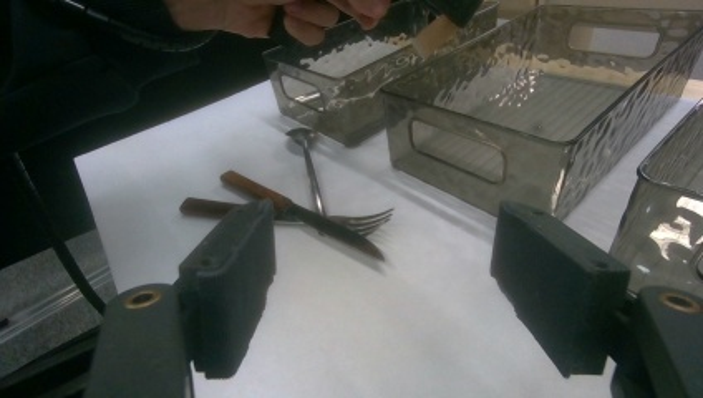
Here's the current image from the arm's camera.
### What's the z-distance of the spot at (672, 320) from the camera in m? Answer in a sentence.
The spot at (672, 320) appears at a camera distance of 0.057 metres.

### Measure how far the spot at (261, 375) and the spot at (295, 105) are from each other. I need it in m. Answer in a sentence.
The spot at (261, 375) and the spot at (295, 105) sit about 0.302 metres from each other.

### Say whether the spot at (592, 211) sits closer to the lens than the spot at (17, 221) does. Yes or no?
yes

### Say which is more distant from the camera: the spot at (261, 375) or the spot at (171, 105). Answer in a sentence.
Of the two, the spot at (261, 375) and the spot at (171, 105), the farther is the spot at (171, 105).

### Which is further off, the spot at (450, 125) or the spot at (295, 105)? Answer in a sentence.
Comparing the spot at (295, 105) and the spot at (450, 125), the more distant object is the spot at (295, 105).

### How far would I have to move to get from the spot at (450, 125) to the spot at (592, 211) in a straight line in m? Answer in a sentence.
From the spot at (450, 125) to the spot at (592, 211) it is 0.121 metres.

### The spot at (171, 105) is how far from the spot at (17, 221) in m? Answer in a sentence.
The direct distance between the spot at (17, 221) and the spot at (171, 105) works out to 0.628 metres.

